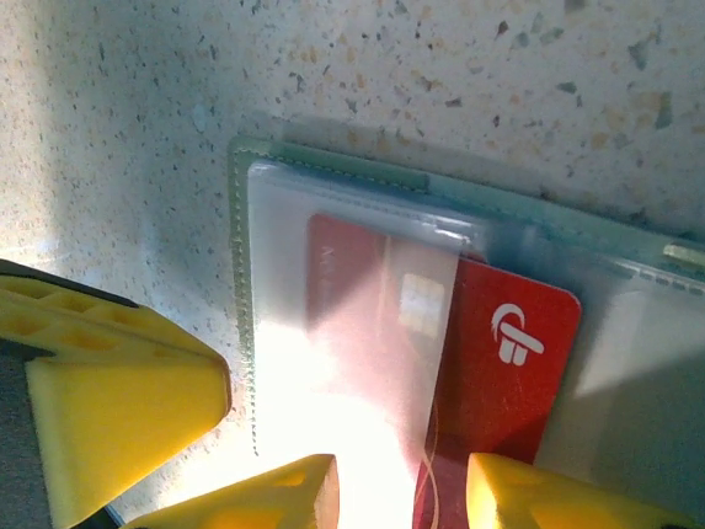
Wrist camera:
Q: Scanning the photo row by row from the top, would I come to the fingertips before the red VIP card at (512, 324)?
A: no
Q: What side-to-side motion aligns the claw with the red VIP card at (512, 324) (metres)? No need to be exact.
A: 0.02 metres right
